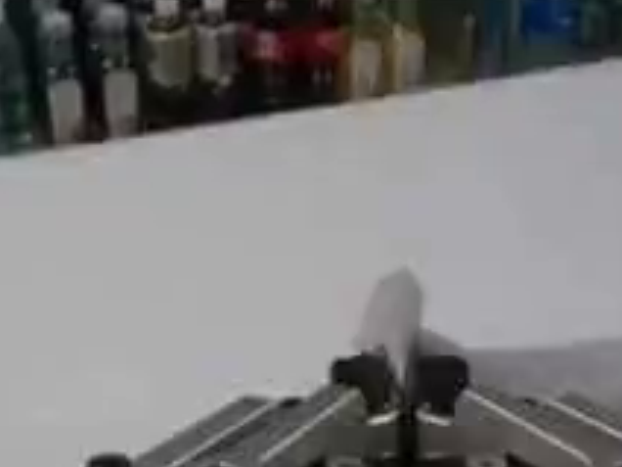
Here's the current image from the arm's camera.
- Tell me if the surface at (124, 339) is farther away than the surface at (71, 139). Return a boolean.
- False
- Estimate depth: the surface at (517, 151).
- 0.52 meters.
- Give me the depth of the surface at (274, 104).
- 1.39 meters.
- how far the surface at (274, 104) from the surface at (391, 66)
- 0.19 meters.
